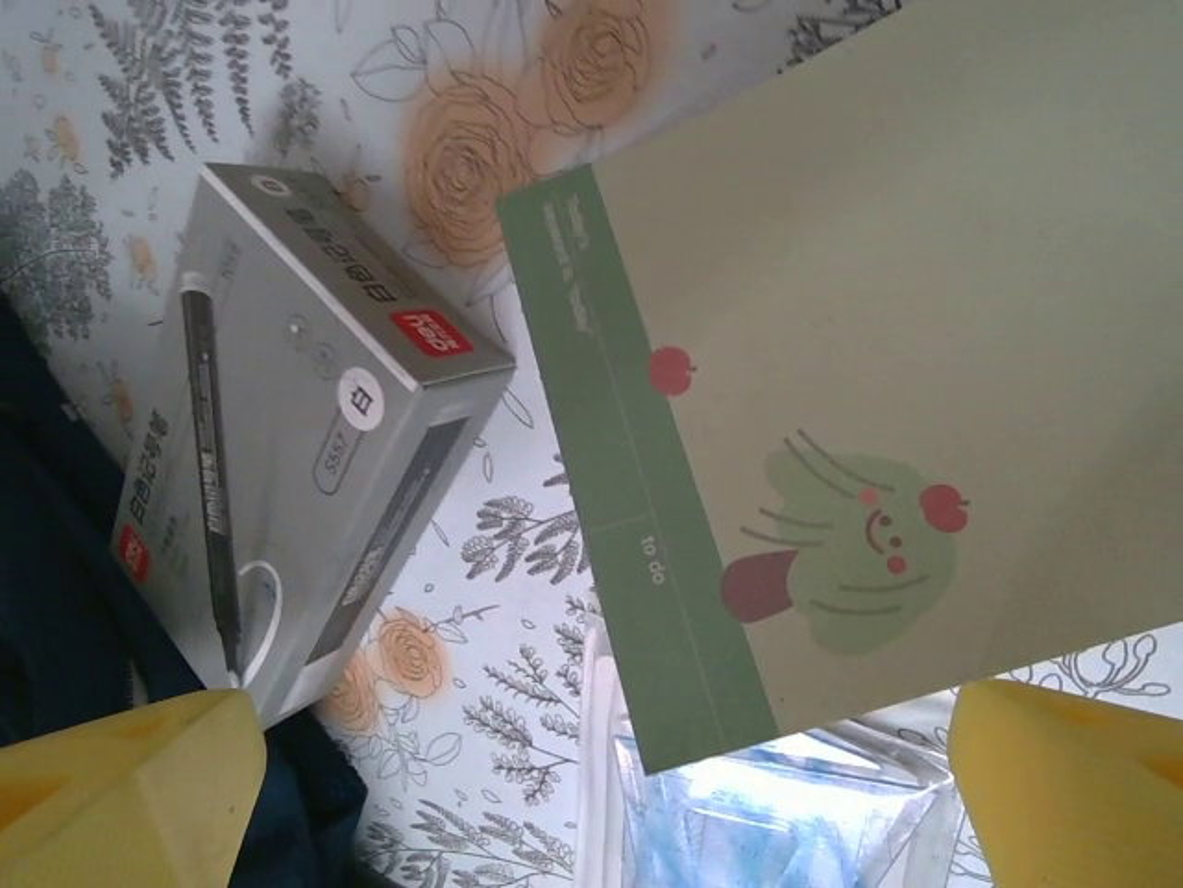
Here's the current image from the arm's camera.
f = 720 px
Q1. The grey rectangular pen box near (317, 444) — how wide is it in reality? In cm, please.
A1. about 8.9 cm

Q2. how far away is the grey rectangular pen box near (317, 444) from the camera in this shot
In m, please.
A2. about 0.171 m

